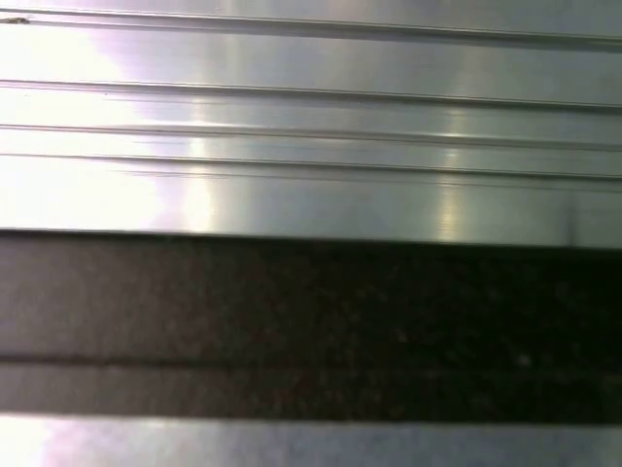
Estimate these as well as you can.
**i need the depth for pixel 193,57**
Estimated at 8.1 in.

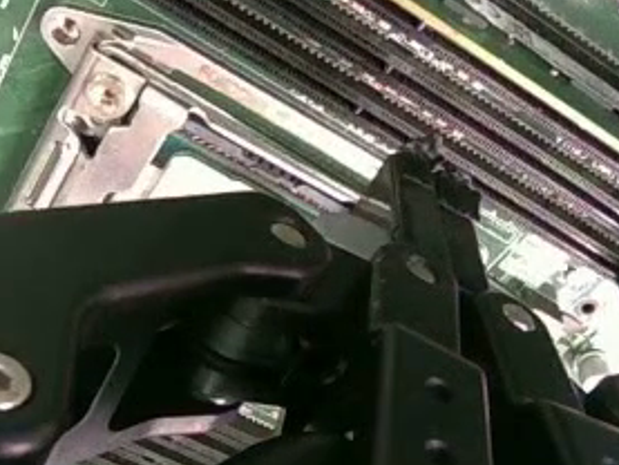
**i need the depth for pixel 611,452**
Estimated at 3.6 in.

